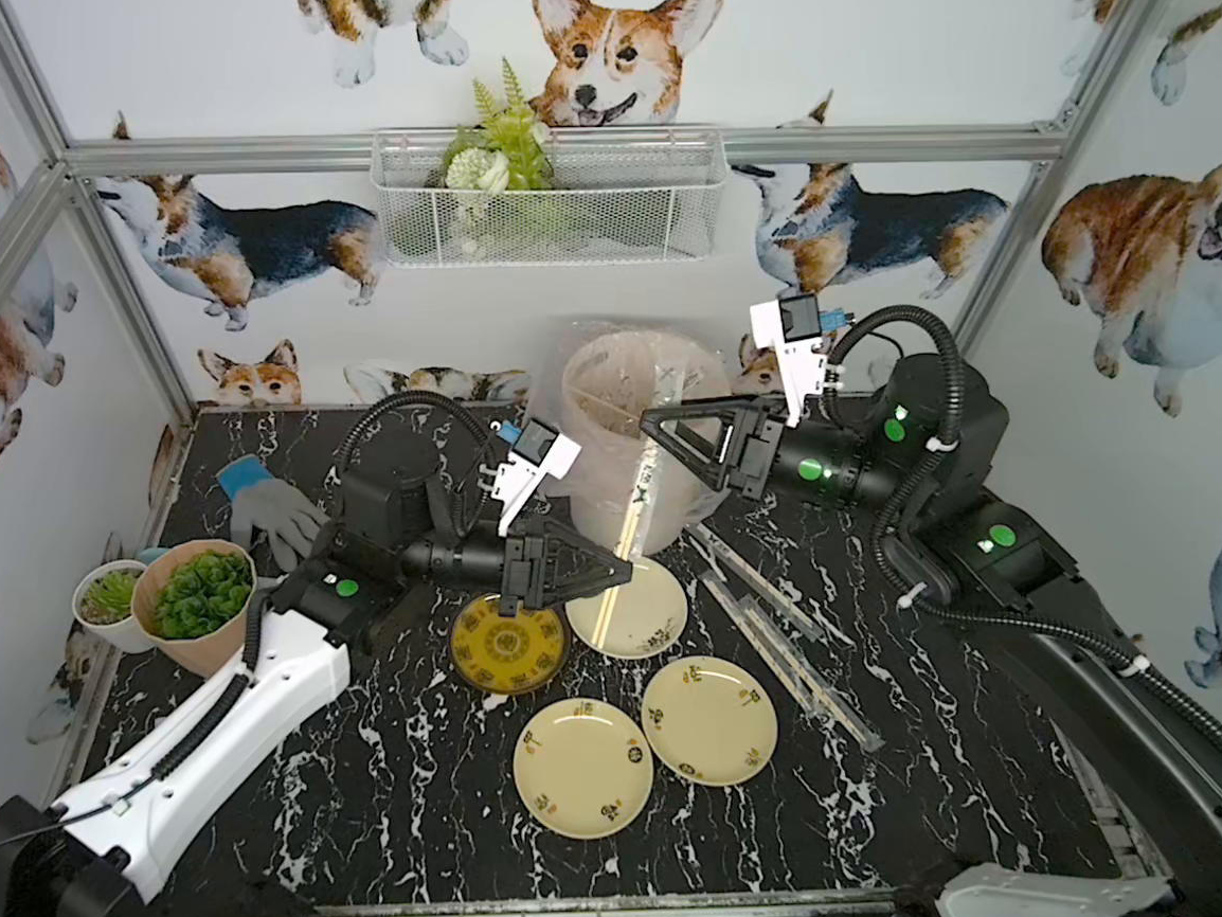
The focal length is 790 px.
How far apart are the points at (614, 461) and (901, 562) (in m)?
0.395
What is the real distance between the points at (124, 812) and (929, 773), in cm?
81.5
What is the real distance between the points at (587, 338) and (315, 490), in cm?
45.5
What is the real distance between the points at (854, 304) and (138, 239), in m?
0.982
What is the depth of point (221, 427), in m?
1.230
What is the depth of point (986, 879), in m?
0.636
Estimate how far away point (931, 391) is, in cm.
48.6
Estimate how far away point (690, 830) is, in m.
0.838
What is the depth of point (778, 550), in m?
1.070
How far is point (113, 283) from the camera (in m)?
1.053
